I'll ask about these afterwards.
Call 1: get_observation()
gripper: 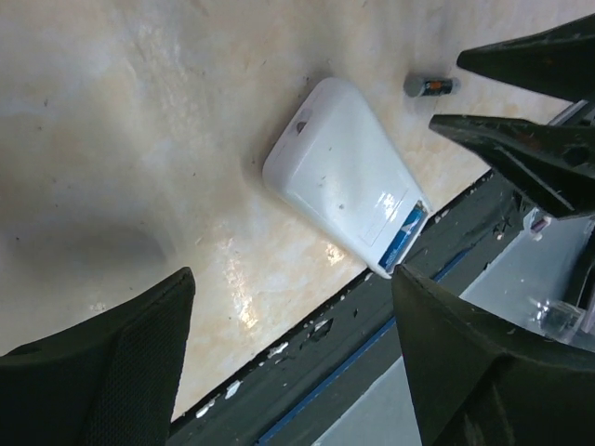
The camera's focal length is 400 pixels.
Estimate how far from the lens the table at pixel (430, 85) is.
8.2 inches
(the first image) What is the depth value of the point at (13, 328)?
4.9 inches
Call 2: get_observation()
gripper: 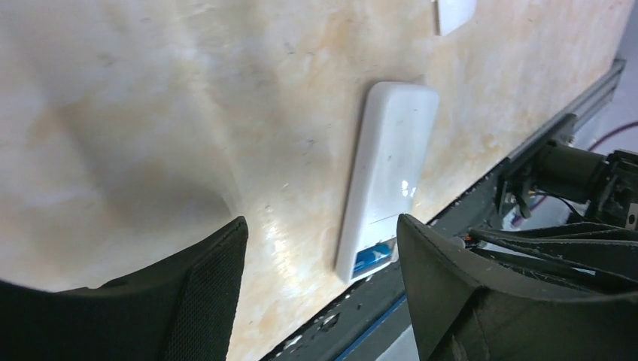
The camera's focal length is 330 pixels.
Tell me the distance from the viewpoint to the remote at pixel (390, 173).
7.6 inches
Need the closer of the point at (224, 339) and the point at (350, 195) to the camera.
The point at (224, 339)
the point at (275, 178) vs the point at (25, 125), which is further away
The point at (275, 178)
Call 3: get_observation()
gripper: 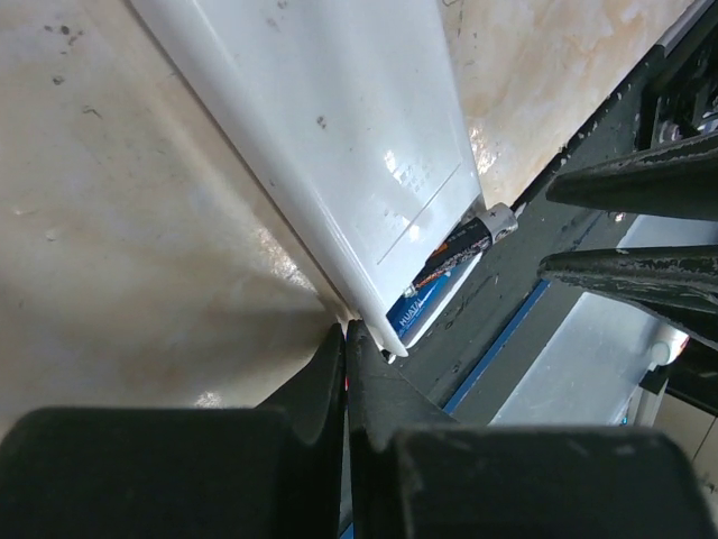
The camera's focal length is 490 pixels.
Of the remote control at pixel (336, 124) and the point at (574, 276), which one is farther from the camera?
The point at (574, 276)
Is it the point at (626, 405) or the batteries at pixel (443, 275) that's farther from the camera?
The point at (626, 405)
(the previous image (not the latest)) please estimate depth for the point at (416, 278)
4.7 inches
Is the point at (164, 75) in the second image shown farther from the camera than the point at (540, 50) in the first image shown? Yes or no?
No
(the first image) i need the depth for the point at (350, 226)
7.6 inches
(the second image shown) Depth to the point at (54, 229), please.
4.3 inches
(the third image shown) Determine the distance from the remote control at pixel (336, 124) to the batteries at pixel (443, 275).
3.0 inches
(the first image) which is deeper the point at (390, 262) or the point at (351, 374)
The point at (351, 374)
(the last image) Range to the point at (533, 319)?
10.2 inches
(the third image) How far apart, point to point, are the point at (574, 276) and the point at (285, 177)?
3.3 inches
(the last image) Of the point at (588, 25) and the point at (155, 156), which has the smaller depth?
The point at (155, 156)
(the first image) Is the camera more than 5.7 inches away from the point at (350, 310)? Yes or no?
Yes
